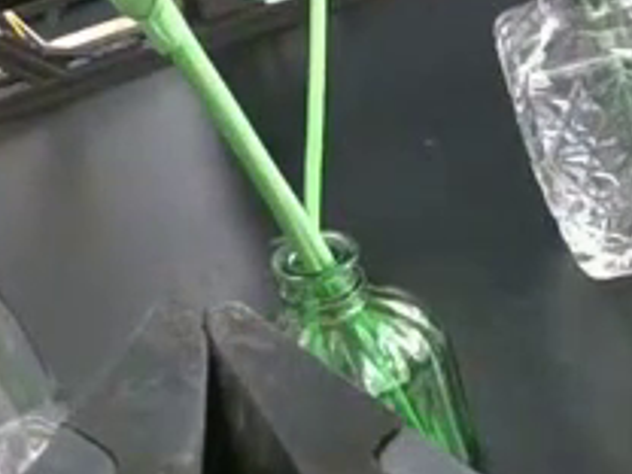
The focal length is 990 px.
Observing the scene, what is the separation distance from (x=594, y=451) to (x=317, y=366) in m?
0.261

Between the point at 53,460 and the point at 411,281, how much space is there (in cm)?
36.8

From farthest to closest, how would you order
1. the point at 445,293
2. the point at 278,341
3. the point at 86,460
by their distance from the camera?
the point at 445,293 > the point at 278,341 > the point at 86,460

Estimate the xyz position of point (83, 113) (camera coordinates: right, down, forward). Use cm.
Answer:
(-17.3, -9.1, 71.4)

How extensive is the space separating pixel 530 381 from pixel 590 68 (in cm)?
10.8

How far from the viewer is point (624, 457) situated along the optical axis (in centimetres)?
32.6

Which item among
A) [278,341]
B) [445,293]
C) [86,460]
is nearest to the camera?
[86,460]

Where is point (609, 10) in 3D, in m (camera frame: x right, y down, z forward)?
(0.094, -0.076, 0.347)

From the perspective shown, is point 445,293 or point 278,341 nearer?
point 278,341

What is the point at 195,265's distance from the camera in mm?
487

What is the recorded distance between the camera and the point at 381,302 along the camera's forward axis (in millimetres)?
318

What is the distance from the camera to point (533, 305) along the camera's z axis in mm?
400

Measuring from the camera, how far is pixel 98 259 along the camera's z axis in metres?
0.515

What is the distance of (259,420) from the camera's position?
7.9cm

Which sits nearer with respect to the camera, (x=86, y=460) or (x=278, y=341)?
(x=86, y=460)

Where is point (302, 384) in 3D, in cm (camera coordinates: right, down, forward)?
(-0.2, 1.2, 8.5)

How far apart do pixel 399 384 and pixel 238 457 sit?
22.4 cm

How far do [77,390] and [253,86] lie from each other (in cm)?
30.5

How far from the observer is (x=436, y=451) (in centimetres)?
7.5

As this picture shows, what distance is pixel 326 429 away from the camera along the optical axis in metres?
0.077

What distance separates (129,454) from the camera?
0.070 metres

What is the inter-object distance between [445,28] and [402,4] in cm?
7.3
